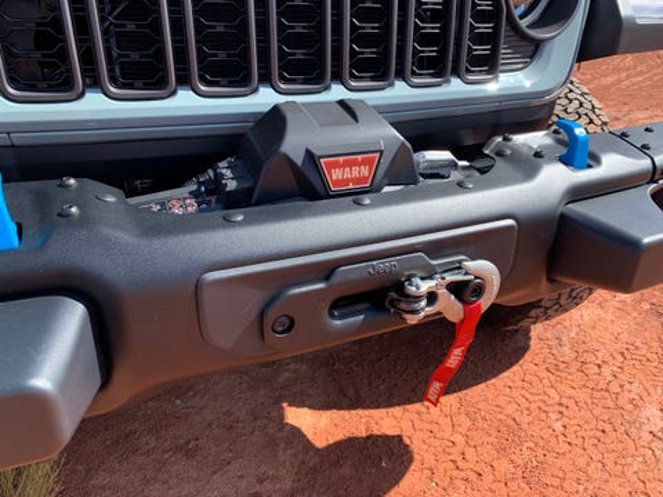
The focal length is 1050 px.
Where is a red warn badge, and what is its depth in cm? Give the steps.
Pixel: (350, 171)
Edge pixels: (325, 176), (379, 160)
Span in pixels = √((379 − 325)² + (176 − 160)²) = 56 px
True span ≈ 8.1 cm
Depth = focal length × true span / span in pixels = 1050 × 8.1 / 56 = 151.9 cm
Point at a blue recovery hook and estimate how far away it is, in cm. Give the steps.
Pixel: (575, 144)
Edge pixels: (569, 120), (580, 169)
Span in pixels = √((580 − 569)² + (169 − 120)²) = 50 px
True span ≈ 7.8 cm
Depth = focal length × true span / span in pixels = 1050 × 7.8 / 50 = 163.8 cm
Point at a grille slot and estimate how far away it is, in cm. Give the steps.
Pixel: (515, 51)
Edge pixels: (507, 22), (515, 71)
Span in pixels = √((515 − 507)² + (71 − 22)²) = 50 px
True span ≈ 8.6 cm
Depth = focal length × true span / span in pixels = 1050 × 8.6 / 50 = 180.6 cm
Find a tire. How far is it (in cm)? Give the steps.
Pixel: (579, 294)
Edge pixels: (529, 325), (584, 87)
Span in pixels = √((584 − 529)² + (325 − 87)²) = 244 px
True span ≈ 48.8 cm
Depth = focal length × true span / span in pixels = 1050 × 48.8 / 244 = 210.0 cm
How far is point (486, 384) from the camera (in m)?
2.122
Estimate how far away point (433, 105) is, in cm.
176.7
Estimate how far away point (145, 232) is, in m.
1.401
